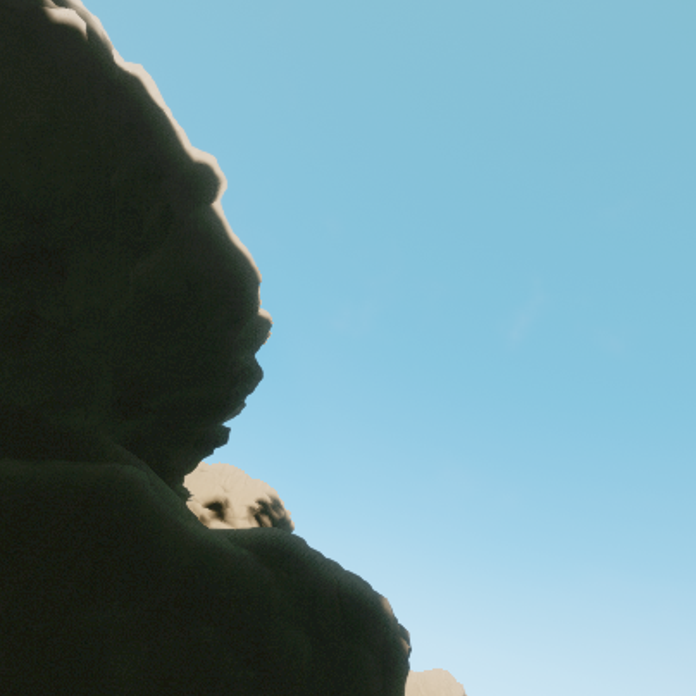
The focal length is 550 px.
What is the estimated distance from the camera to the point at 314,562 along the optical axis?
95.7 feet

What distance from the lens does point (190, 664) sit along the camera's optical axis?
1829 centimetres

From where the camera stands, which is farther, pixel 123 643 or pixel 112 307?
pixel 112 307

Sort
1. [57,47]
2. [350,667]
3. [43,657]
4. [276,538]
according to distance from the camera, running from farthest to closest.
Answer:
[276,538] > [57,47] > [350,667] > [43,657]

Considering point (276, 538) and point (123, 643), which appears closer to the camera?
point (123, 643)

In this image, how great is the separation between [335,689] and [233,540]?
11.6m

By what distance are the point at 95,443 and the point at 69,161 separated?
12722mm

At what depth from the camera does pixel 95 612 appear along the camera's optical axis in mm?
20026

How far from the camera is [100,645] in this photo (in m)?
19.8

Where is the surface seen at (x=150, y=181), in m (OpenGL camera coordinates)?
(-10.31, 8.62, -31.21)

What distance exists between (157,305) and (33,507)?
15.2 meters

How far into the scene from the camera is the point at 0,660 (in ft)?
57.1

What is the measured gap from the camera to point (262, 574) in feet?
81.5

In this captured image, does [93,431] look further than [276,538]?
No

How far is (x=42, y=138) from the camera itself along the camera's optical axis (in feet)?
83.0

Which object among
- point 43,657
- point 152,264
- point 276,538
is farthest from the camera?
point 152,264

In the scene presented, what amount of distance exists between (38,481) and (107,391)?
7503 mm

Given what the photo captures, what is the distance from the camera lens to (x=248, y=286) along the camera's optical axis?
3935cm

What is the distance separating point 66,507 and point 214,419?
1508 cm

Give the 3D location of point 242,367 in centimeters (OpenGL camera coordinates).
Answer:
(-741, -161, -4013)

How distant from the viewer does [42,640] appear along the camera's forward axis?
61.7ft

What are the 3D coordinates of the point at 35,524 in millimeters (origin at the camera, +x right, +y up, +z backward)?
(-11271, -6517, -20511)

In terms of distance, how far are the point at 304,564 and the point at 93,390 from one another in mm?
13531
